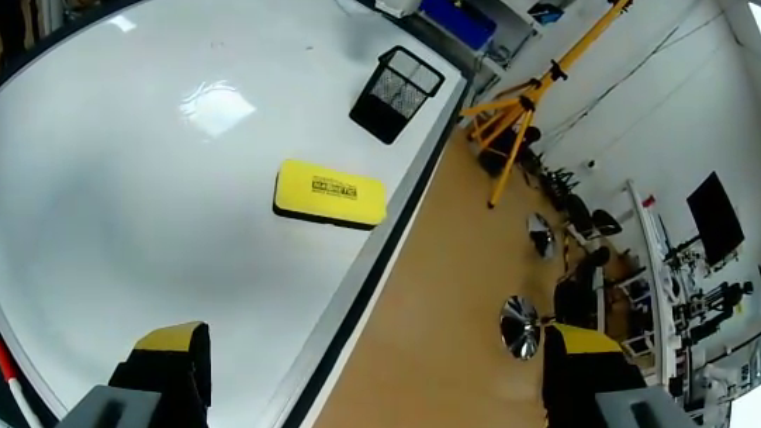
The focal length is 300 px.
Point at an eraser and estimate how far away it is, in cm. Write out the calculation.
Pixel: (328, 194)
Edge pixels: (276, 185), (385, 205)
Size in pixels = sqrt((385 - 276)^2 + (205 - 185)^2) = 111 px
True size: about 10.9 cm
Distance = focal length * true size / size in pixels = 300 * 10.9 / 111 = 29.5 cm
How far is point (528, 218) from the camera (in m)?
1.961
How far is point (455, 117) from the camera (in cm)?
53.1
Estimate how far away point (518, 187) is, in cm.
210.9
